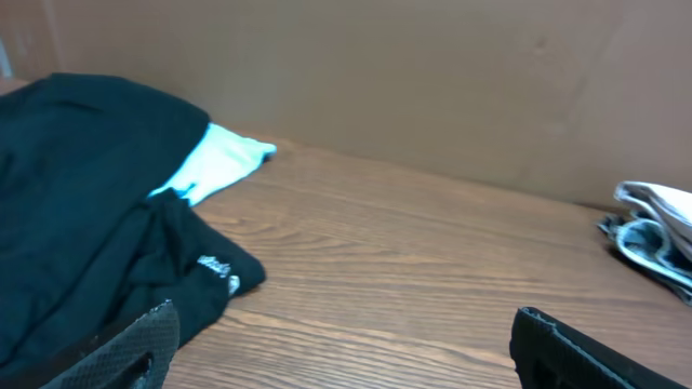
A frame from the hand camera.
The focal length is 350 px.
**Determine the axial distance between the fingertips and the black cloth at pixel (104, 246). Give it in mm.**
~159 millimeters

**The black cloth sideways from the fingers: how far in mm?**
193 millimeters to the left

